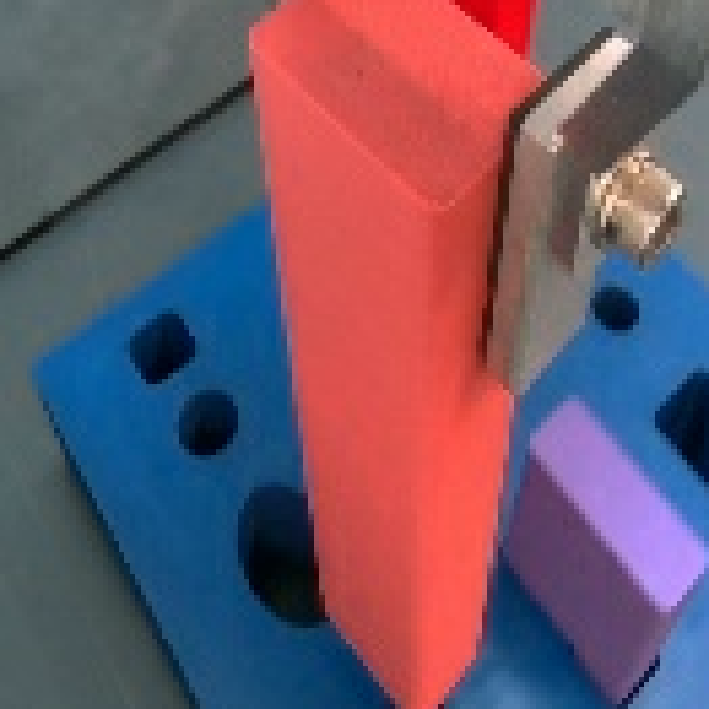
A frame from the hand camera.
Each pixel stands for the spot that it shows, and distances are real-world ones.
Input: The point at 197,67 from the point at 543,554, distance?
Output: 28.8 centimetres
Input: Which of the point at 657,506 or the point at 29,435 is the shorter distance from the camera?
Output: the point at 657,506
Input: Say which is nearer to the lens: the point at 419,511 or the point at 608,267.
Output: the point at 419,511
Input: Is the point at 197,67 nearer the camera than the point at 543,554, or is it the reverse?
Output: the point at 543,554
